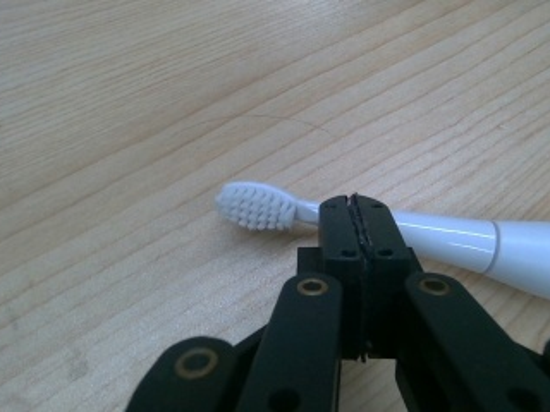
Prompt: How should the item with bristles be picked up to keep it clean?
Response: Grip it by the handle and avoid touching the bristles.

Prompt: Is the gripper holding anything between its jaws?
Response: No, its jaws look closed with nothing held between them.

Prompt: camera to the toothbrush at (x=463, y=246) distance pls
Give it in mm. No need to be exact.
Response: Approx. 100 millimetres.

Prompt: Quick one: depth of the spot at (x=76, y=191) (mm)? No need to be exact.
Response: Approx. 134 millimetres.

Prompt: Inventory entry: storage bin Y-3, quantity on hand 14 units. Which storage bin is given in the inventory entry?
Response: Y-3

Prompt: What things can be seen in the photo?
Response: A white toothbrush, a black gripper and a wooden surface.

